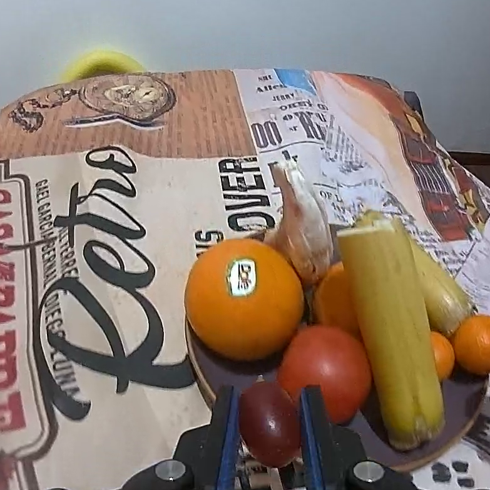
If the larger stickered orange at pixel (241,293) drifted to the left in the image, would it gain clearance from the cut yellow fruit at pixel (377,253)?
[1] yes [2] no

[1] yes

Which direction, right or left, should a viewer glance to move from the larger stickered orange at pixel (241,293) over to the cut yellow fruit at pixel (377,253) in this picture?
[1] right [2] left

[1] right

To centre the dark brown plate at pixel (464,392), which direction would be productive to pan, left or right?
[1] right [2] left

[1] right

If the photo were rotated 180 degrees, which side would the dark brown plate at pixel (464,392) end up on, right or left?
[1] left [2] right

[1] left

